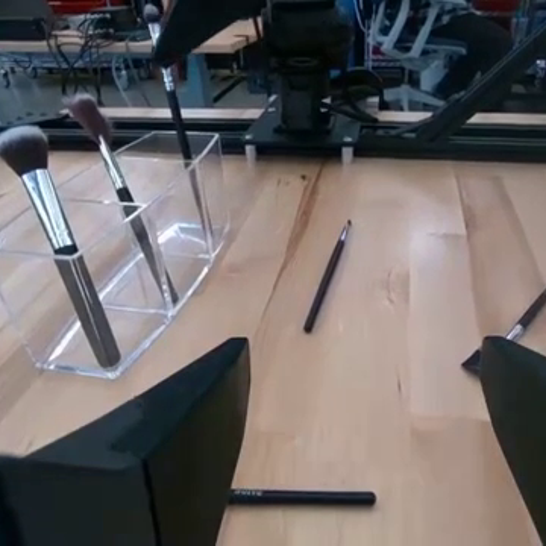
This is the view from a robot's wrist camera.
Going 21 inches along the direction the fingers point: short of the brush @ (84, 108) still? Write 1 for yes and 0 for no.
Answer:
0
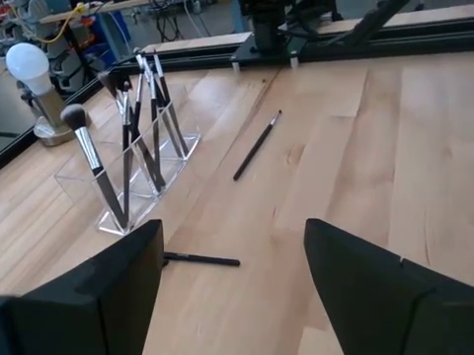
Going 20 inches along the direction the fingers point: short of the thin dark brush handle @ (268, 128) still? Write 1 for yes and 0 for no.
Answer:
0
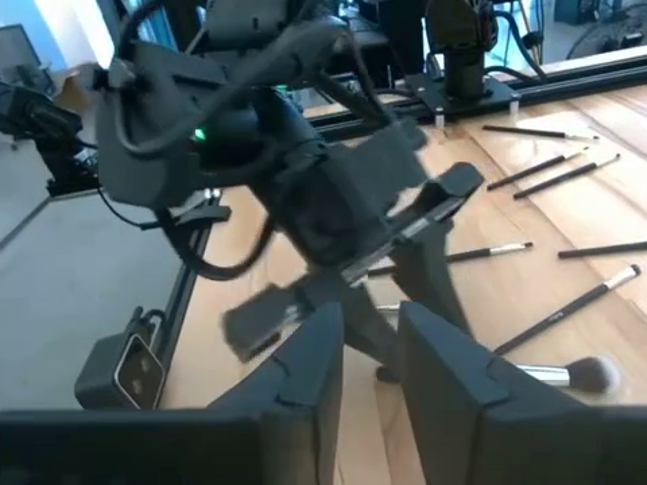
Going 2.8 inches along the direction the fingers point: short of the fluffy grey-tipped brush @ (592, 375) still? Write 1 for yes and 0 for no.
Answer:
1
